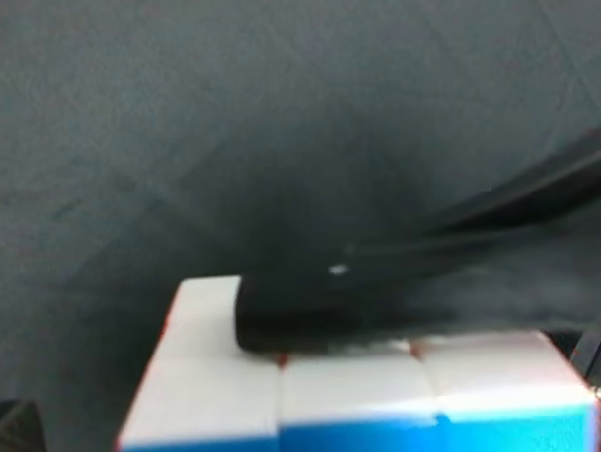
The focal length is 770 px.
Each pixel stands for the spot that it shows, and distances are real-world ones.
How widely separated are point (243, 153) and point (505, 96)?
0.211 metres

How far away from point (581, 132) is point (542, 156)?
50mm

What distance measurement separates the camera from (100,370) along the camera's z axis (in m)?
0.330

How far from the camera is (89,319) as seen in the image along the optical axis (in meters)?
0.331

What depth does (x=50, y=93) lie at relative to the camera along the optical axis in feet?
1.102

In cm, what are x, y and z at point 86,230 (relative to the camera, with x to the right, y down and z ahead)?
(-9.1, 0.2, 33.6)

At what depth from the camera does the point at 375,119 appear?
0.441m

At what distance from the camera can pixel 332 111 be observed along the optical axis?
1.388ft

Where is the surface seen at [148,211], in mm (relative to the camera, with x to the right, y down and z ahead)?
(-68, -7, 354)

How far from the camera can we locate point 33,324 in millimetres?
318

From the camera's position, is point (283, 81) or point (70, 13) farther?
point (283, 81)

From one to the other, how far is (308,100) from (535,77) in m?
0.198

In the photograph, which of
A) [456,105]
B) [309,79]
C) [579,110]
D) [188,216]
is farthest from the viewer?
[579,110]

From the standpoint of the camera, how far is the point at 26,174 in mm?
325

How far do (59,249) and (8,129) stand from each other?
52mm

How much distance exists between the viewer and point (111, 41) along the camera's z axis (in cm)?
35.6

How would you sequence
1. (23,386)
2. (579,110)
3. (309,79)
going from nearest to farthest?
(23,386), (309,79), (579,110)

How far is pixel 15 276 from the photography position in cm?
31.7

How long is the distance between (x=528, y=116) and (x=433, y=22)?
98 mm

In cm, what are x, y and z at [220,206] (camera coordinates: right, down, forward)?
(-3.9, -0.9, 37.5)

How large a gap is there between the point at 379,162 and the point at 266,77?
0.083 m

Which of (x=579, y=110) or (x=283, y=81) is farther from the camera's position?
(x=579, y=110)

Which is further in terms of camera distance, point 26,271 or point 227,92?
point 227,92
